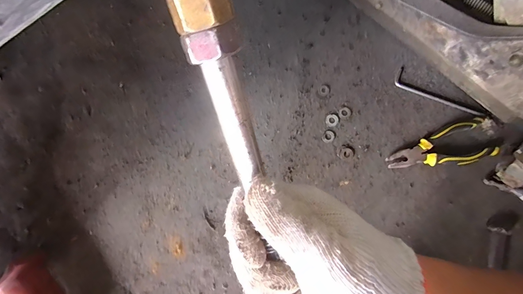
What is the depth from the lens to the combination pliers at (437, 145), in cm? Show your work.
Edges: (385, 161), (501, 132)
Physical size across the line of sight ≈ 21.8 cm
Size in the image = √((501 − 385)² + (161 − 132)²) = 120 px
Focal length ≈ 280 px
Distance from the camera = focal length × physical size ÷ size in the image = 280 × 21.8 ÷ 120 = 50.9 cm
